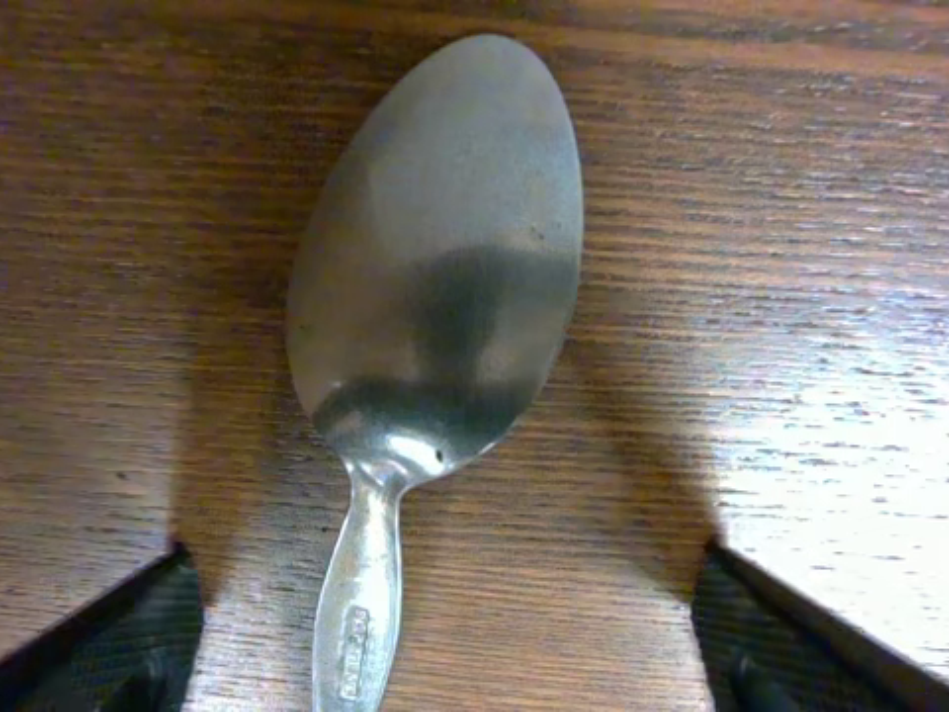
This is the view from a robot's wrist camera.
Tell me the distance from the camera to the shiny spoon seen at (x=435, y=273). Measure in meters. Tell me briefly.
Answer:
0.064 metres, roughly.
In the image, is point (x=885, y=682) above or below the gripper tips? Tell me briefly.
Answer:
Point (x=885, y=682) appears below the gripper tips in the image.
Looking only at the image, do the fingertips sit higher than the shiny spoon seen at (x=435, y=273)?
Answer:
No.
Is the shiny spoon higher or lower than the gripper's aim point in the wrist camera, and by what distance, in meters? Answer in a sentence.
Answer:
Jog 0.051 metres up.
